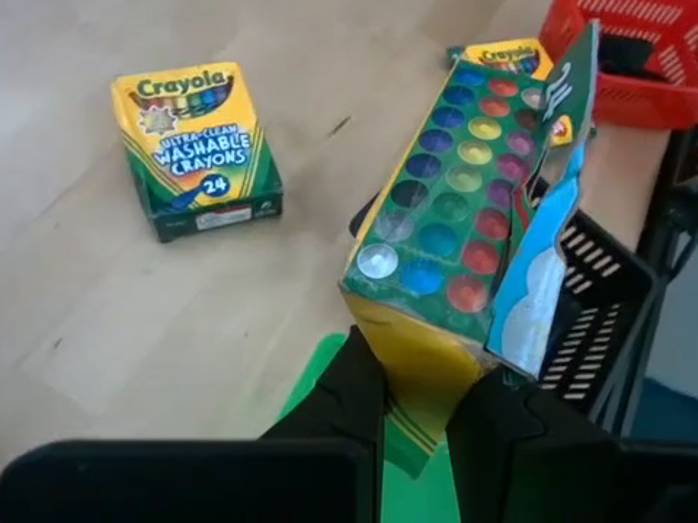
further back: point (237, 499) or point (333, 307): point (333, 307)
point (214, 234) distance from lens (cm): 27.4
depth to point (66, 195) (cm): 26.7
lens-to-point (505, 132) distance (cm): 10.0
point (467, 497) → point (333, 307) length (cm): 19.9
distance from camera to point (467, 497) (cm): 7.3
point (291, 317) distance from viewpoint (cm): 26.2
